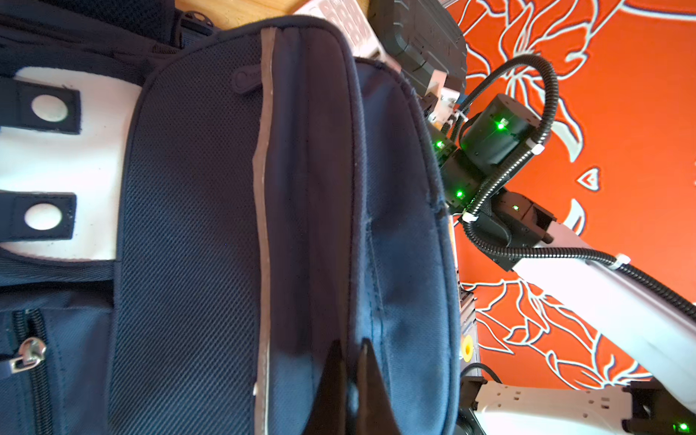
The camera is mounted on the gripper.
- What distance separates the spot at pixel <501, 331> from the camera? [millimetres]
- 705 mm
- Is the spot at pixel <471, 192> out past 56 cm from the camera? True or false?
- false
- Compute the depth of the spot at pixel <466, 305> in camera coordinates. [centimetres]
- 70.8 cm
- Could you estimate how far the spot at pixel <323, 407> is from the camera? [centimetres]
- 6.5 cm
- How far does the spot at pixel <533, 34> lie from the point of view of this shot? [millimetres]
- 503 mm
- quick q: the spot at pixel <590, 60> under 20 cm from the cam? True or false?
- false
